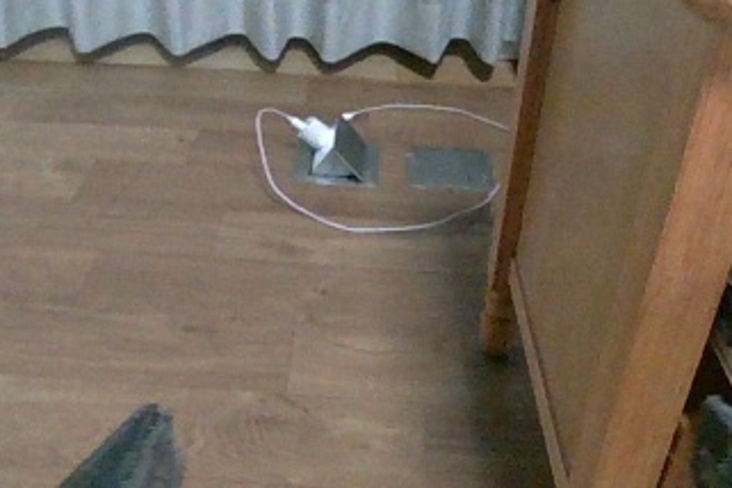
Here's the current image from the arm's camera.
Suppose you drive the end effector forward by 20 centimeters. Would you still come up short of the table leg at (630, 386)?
Yes

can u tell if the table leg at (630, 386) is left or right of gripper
Right

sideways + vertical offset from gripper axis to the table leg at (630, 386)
Right 14.4 centimeters, down 22.6 centimeters

